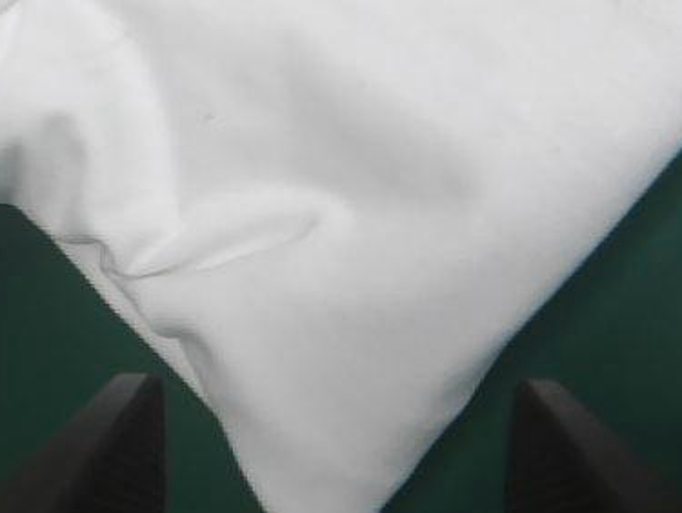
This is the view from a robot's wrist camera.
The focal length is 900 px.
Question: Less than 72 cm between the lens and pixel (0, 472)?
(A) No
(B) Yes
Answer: B

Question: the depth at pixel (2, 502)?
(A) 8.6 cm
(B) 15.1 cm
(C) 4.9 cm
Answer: A

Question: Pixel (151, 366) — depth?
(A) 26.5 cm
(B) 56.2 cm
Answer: A

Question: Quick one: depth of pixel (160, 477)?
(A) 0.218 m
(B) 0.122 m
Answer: B

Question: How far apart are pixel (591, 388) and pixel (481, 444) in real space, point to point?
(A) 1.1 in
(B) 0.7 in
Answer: A

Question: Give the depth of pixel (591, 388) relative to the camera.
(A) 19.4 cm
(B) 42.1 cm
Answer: A

